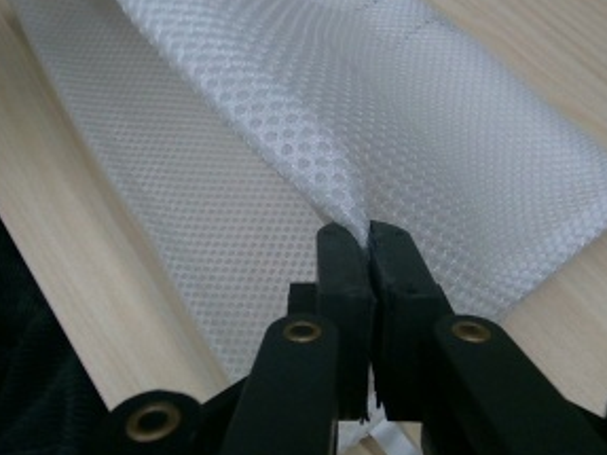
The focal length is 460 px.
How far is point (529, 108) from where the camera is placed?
0.760 ft

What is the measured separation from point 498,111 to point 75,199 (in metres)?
0.216

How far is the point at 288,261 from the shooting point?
0.208 meters

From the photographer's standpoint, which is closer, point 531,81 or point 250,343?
point 250,343

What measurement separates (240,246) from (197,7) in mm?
109

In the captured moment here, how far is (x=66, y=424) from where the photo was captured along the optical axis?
0.202 meters

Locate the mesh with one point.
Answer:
[337, 157]

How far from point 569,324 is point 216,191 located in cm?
17.2

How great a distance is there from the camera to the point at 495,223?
0.199 metres

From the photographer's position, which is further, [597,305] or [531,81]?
[531,81]

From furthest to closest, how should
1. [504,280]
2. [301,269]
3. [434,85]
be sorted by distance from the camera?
[434,85], [301,269], [504,280]

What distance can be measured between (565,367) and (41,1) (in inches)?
12.99

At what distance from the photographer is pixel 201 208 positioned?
0.721ft

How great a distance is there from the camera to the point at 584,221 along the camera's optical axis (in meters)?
0.199

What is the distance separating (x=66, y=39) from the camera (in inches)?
10.11

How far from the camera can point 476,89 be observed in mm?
237

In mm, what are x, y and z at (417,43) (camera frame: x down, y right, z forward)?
(-100, 62, 249)

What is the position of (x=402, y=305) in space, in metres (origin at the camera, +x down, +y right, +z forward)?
(0.013, 0.016, 0.073)
